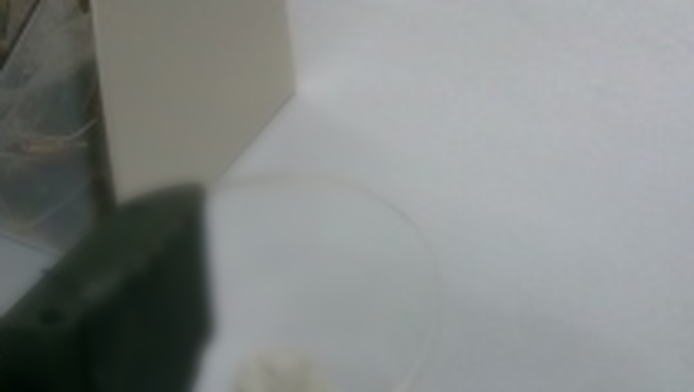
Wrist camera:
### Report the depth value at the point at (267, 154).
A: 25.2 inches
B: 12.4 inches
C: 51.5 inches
B

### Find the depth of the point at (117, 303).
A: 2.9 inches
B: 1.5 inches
A

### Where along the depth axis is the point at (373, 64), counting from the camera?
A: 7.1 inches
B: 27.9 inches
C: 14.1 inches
C

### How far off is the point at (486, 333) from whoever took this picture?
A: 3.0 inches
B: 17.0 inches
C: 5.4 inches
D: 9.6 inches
D

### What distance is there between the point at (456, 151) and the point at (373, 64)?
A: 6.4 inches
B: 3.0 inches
B

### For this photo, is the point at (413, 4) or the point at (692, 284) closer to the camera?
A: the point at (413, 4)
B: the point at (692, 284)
B

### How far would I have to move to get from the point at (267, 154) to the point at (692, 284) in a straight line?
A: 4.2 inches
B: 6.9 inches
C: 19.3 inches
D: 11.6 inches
B

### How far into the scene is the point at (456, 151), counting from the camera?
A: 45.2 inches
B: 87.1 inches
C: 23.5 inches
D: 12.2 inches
D

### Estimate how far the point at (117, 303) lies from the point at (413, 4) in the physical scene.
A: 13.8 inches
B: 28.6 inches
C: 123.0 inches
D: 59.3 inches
A

